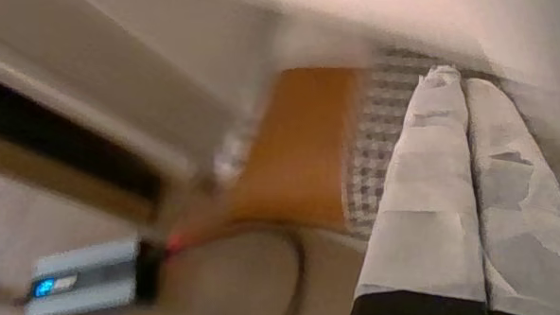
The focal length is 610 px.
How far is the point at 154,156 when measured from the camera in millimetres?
1016

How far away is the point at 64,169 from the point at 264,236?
12.30 inches

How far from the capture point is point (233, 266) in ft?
3.378

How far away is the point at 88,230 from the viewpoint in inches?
47.94

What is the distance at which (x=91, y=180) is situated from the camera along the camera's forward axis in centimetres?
103.0

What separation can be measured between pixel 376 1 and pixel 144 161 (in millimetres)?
845

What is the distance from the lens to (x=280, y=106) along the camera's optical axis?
33.28 inches

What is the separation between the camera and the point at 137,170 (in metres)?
1.158

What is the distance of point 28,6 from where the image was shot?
0.733 m

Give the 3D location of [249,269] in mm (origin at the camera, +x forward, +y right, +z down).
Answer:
(1012, -43, 177)

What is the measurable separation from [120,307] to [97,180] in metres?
0.217

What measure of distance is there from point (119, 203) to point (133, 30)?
1.185 ft

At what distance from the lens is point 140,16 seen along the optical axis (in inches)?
31.92

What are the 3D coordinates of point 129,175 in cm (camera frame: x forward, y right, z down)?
(113.7, -25.3, 2.9)

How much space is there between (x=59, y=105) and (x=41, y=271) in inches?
16.32

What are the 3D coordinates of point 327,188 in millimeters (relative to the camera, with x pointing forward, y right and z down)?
(777, 63, 39)

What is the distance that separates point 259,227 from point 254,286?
3.69 inches

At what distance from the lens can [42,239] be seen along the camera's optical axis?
49.99 inches
